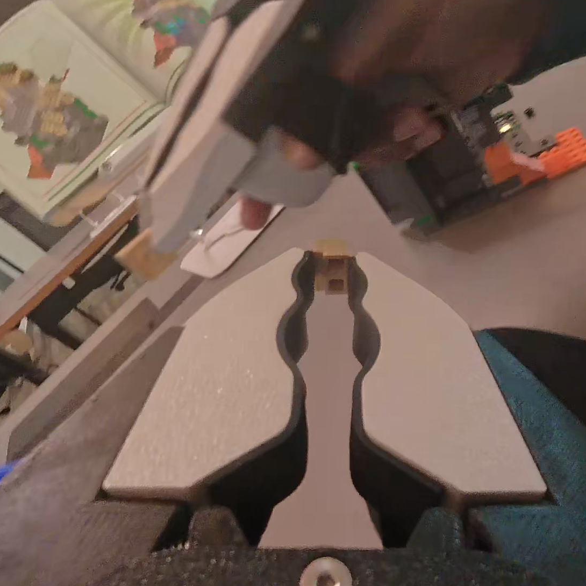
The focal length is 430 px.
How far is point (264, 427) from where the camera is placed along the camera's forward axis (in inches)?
2.87

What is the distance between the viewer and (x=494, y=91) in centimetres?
27.4

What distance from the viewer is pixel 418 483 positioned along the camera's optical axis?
0.209 ft

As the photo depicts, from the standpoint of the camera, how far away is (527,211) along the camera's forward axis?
0.28 meters

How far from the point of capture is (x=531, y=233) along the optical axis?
26.7cm

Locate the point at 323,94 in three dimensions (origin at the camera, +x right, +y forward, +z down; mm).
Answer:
(11, 141, -65)

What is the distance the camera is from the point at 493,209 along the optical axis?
0.31 metres

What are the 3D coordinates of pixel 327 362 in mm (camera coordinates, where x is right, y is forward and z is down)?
(28, 313, 50)

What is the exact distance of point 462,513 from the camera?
2.36 inches

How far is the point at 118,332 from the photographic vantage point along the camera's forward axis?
0.65 meters

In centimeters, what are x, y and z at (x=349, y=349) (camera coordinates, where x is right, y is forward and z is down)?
(4.3, 30.6, 4.0)

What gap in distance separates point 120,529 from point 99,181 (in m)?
0.54

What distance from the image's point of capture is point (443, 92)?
0.17 m
